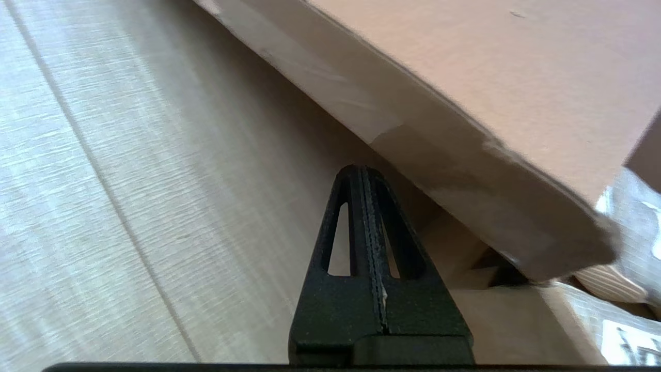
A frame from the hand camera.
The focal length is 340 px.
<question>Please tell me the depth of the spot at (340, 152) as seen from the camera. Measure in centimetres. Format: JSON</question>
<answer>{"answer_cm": 21.8}</answer>
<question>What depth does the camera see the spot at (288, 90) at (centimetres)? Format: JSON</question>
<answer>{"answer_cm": 21.8}</answer>
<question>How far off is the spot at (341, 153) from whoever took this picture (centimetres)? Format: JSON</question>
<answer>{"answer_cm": 21.8}</answer>
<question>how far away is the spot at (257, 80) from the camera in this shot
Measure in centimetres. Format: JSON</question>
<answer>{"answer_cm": 21.1}</answer>
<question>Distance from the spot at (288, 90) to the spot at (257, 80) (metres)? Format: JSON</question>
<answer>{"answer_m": 0.021}</answer>
